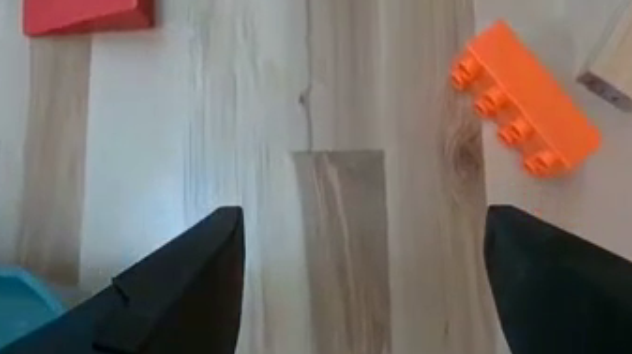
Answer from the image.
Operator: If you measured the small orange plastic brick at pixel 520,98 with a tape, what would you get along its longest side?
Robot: Roughly 0.063 m.
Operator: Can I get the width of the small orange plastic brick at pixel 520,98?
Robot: Roughly 0.029 m.
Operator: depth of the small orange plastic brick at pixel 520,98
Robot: Roughly 0.241 m.
